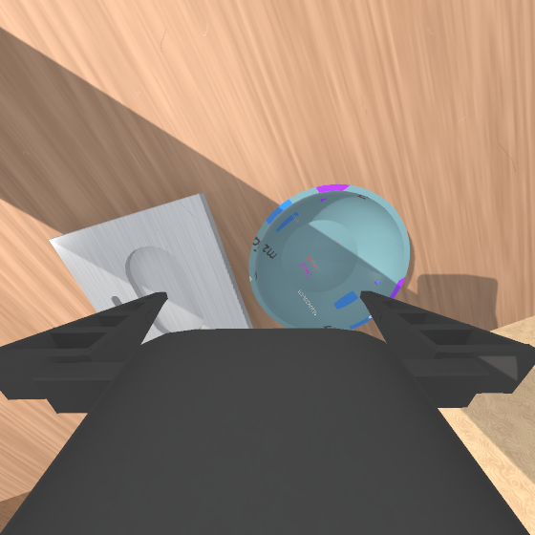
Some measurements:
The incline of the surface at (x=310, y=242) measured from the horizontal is 0°.
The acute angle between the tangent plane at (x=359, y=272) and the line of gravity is 53°.
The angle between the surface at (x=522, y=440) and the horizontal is 90°.
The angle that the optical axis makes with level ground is 69°.
